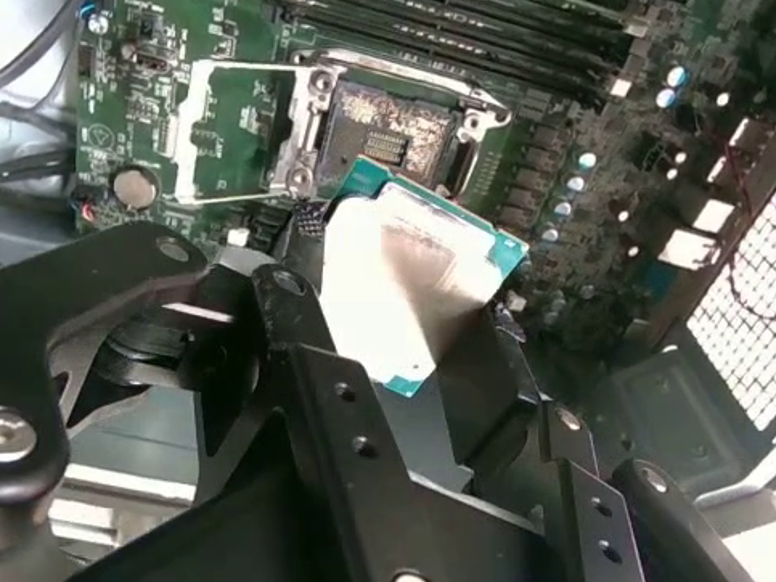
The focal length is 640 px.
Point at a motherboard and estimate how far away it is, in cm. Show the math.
Location: (542, 82)
Endpoints: (79, 147), (717, 147)
Apparent size = 717 − 79 = 638 px
True size ≈ 29.9 cm
Distance from the camera = focal length × true size ÷ apparent size = 640 × 29.9 ÷ 638 = 30.0 cm
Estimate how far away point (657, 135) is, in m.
0.294
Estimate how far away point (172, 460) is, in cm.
23.4
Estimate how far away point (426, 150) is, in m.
0.296
